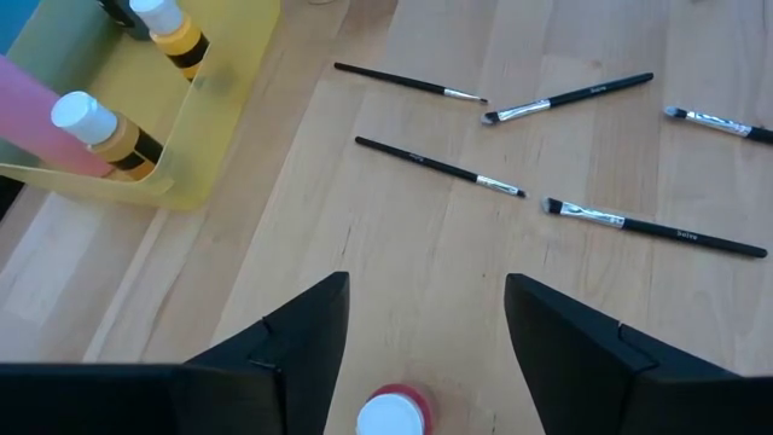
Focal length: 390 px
**If y counts upward from the bottom of the image, does min(y of the pink bottle at x=28, y=98, y of the thin brush at x=557, y=207) equal the y of the pink bottle at x=28, y=98?**
No.

**Which of the pink bottle at x=28, y=98 or the thin brush at x=557, y=207 sits with a smaller gap to the image's lower border?**
The thin brush.

**To tow the pink bottle at x=28, y=98 farther from the thin brush at x=557, y=207, which way should the robot drag it, right or left?**
Left.

